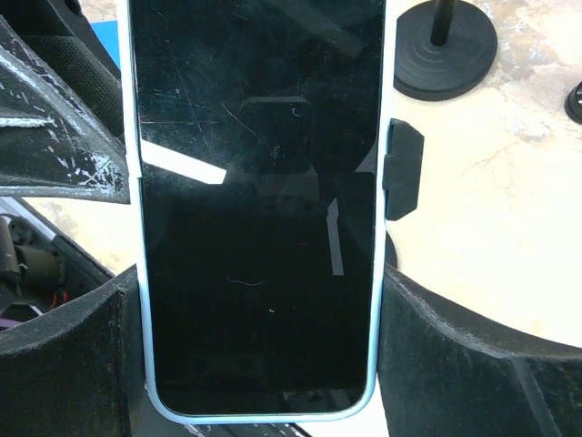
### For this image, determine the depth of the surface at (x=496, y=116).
It's 40.0 cm away.

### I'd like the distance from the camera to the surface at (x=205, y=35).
10.1 cm from the camera.

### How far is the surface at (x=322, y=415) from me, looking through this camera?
I'd say 11.9 cm.

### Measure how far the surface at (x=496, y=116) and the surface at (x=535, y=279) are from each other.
It comes to 15.9 cm.

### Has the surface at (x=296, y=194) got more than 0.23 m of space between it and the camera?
no

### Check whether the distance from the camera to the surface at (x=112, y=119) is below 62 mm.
no

